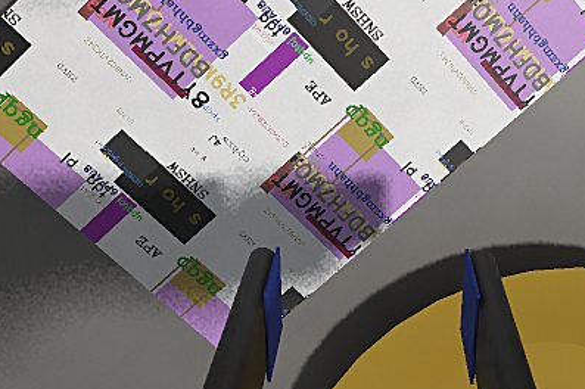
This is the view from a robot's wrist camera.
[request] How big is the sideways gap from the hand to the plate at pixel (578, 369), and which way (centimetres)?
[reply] 8.1 cm right
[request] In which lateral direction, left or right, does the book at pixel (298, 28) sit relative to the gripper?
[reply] left
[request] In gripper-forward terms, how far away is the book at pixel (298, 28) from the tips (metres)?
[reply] 0.060 m
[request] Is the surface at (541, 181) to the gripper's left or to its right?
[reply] right
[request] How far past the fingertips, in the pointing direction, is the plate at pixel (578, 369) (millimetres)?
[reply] 76 mm
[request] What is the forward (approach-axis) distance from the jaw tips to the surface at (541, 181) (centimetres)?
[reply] 8.2 cm
